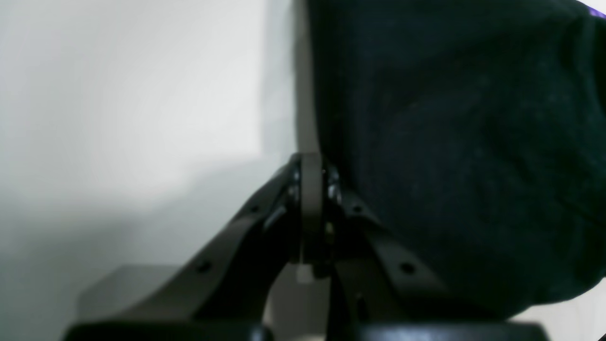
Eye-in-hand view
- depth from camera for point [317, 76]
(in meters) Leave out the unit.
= 0.119
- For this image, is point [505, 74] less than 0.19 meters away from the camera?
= Yes
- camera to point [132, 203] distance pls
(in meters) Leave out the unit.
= 0.110
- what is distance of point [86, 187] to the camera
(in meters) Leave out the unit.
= 0.108
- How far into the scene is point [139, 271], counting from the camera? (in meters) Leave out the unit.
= 0.109
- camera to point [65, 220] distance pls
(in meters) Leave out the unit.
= 0.106
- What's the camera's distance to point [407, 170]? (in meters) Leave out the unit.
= 0.127
